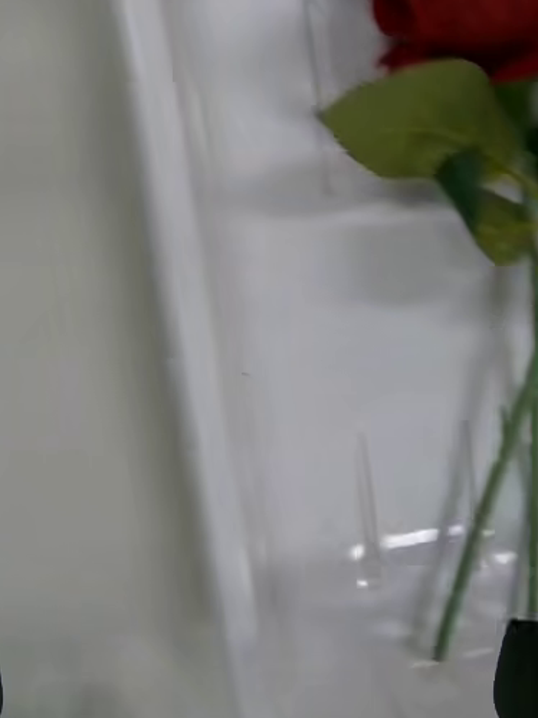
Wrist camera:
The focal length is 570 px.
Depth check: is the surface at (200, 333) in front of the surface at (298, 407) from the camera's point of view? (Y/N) Y.
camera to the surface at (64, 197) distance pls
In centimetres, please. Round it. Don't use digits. Twenty-two centimetres.
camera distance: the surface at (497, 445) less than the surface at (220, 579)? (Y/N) N.
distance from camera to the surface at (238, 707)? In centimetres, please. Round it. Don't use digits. Twenty-three centimetres.
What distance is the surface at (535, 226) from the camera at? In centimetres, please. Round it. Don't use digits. Twenty-one centimetres.
